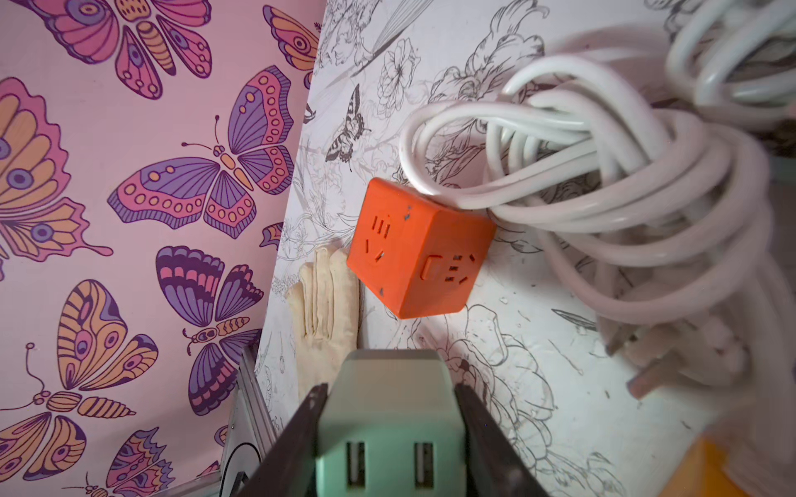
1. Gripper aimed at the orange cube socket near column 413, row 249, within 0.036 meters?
yep
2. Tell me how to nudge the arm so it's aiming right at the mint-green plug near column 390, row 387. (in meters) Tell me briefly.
Approximately 0.001 meters left and 0.015 meters up.
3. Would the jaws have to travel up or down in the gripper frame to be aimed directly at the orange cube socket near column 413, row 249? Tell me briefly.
You'd move up.
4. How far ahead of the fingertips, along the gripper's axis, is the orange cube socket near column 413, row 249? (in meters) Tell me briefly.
0.062 meters along the approach axis.
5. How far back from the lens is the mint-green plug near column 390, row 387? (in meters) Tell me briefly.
That's 0.083 meters.
